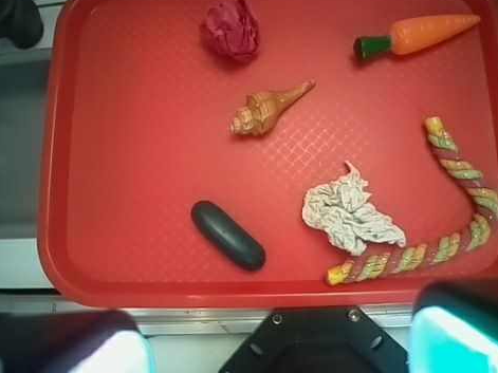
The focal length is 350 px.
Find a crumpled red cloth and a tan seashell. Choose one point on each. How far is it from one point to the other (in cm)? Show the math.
Crumpled red cloth: at (231, 28), depth ≈ 27.2 cm
Tan seashell: at (269, 108), depth ≈ 27.7 cm
Gap in the image plane ≈ 7.0 cm
Depth gap = 27.7 - 27.2 = 0.5 cm
Straight-line distance = √(gap in the image plane² + depth gap²) = √(7.0² + 0.5²) = 7.0 cm
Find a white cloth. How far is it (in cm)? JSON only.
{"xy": [347, 213], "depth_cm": 26.4}
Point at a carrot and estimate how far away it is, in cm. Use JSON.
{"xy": [420, 35], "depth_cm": 29.3}
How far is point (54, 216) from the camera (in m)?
0.276
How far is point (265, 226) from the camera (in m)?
0.287
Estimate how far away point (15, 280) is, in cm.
28.3
